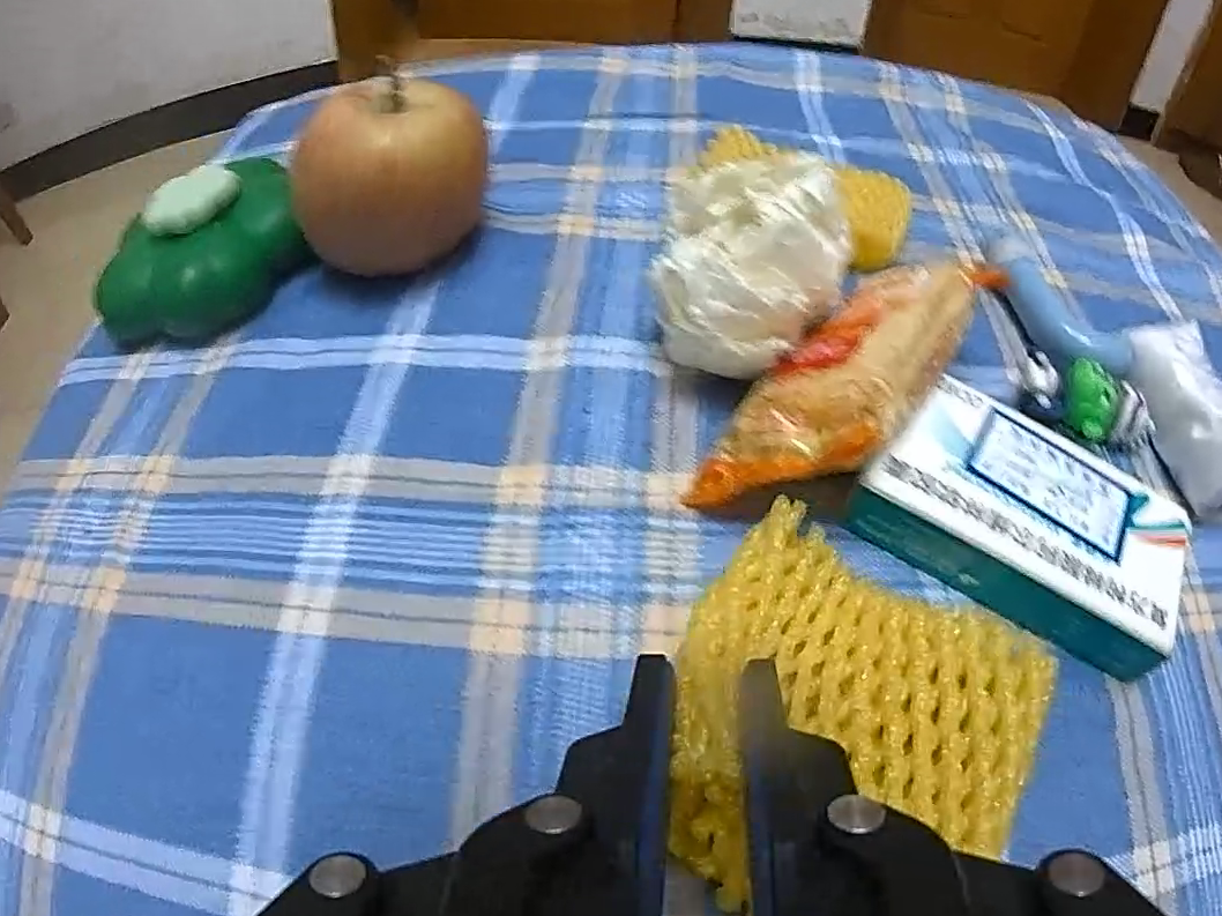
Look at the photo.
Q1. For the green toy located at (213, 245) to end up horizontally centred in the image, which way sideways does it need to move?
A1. right

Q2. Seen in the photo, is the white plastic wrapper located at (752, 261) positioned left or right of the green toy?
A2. right

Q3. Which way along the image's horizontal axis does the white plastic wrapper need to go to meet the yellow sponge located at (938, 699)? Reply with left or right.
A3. right

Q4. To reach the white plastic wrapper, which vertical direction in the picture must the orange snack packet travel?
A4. up

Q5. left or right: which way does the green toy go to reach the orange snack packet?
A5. right

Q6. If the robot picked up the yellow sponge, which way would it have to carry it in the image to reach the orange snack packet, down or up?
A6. up

